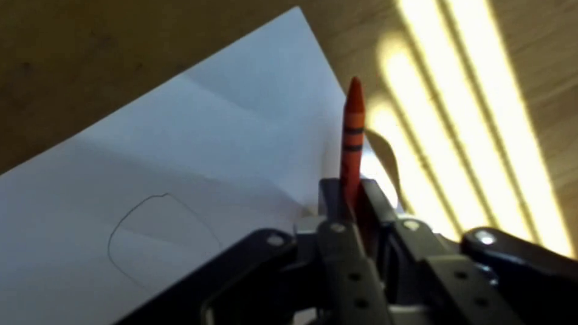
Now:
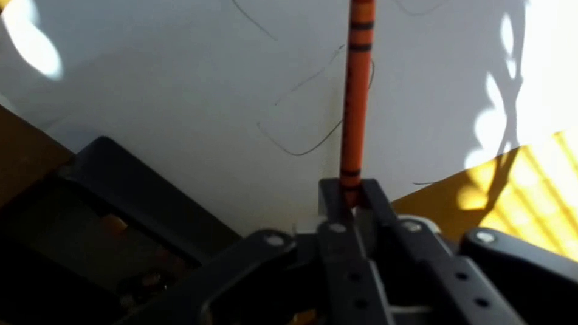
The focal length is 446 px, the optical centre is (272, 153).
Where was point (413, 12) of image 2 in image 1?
hidden
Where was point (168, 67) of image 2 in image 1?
[40, 304]
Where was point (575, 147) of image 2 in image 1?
out of view
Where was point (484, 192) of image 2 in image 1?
out of view
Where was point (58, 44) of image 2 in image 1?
out of view
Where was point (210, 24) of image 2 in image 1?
[86, 277]
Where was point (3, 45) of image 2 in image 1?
out of view
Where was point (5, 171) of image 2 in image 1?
out of view
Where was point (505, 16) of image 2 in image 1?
hidden
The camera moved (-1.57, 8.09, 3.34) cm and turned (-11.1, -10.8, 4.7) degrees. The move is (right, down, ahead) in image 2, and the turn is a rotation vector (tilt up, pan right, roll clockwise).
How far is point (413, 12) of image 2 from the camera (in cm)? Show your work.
Match in image 1: hidden, so can't triangulate
Estimated depth ≈ 19.4 cm
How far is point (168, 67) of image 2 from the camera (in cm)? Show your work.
Match in image 1: (40, 304)
Lens distortion: small
With the camera's turn undone = (40, 304) rotated by (11.1, 10.8, -4.7) degrees = (154, 218)
Shift in y = 218 - 67 = 151 px
Pixels from centre = 218 - 153 = 65 px
Depth = (focal length × move down - pixels from centre × move ahead) / shift = (446 × 8.09 - 65 × 3.34) / 151 = (3608.14 - 217.1) / 151 = 3391.04 / 151 = 22.5 cm
